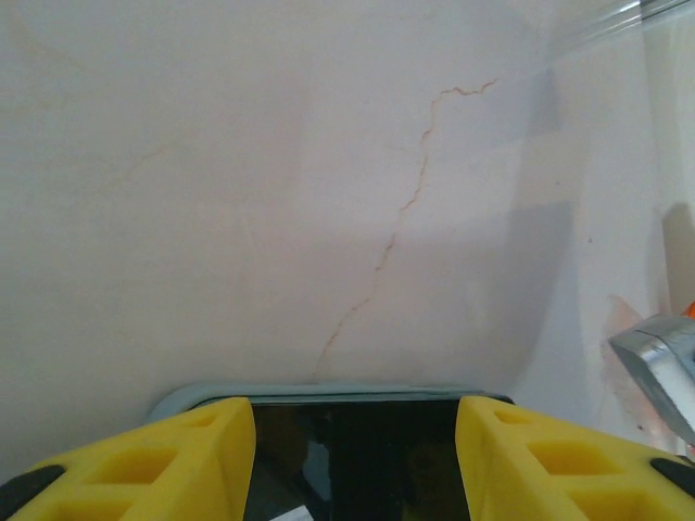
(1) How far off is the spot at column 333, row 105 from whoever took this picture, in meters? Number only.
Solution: 0.148
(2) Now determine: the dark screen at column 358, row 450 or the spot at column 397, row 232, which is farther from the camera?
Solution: spot at column 397, row 232
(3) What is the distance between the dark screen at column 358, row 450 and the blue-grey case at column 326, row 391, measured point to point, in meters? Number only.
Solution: 0.023
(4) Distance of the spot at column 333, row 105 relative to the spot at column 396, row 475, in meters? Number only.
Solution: 0.132
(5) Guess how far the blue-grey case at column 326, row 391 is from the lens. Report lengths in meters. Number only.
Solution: 0.136
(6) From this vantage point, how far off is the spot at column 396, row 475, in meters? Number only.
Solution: 0.151
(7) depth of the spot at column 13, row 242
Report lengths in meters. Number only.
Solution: 0.084
